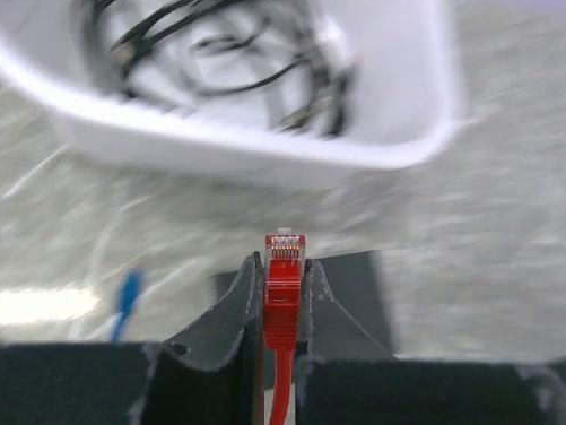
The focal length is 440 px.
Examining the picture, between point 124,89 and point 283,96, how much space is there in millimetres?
158

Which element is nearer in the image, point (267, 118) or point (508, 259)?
point (267, 118)

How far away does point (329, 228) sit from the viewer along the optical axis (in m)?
0.452

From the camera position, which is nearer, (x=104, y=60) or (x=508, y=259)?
(x=104, y=60)

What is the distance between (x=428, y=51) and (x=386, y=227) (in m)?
0.186

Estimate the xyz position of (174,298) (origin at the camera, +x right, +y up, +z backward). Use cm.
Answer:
(-9.2, -7.3, -38.0)

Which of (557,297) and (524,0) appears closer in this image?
(557,297)

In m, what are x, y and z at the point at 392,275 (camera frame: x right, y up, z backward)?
(0.116, -0.066, -0.462)

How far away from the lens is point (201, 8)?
1.523 feet

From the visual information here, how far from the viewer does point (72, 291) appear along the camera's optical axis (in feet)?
1.166

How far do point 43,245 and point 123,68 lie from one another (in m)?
0.176

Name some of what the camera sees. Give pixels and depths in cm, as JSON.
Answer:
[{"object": "switch", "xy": [359, 282], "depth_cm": 41.8}, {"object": "red plug", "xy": [285, 270], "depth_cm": 12.8}]

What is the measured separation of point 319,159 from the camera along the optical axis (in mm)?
300

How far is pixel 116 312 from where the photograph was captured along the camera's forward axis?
1.185 ft

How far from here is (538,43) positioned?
2.274 ft

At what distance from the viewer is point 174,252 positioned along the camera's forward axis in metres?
0.392

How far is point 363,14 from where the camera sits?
0.461 meters

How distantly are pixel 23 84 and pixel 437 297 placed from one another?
41.7 centimetres
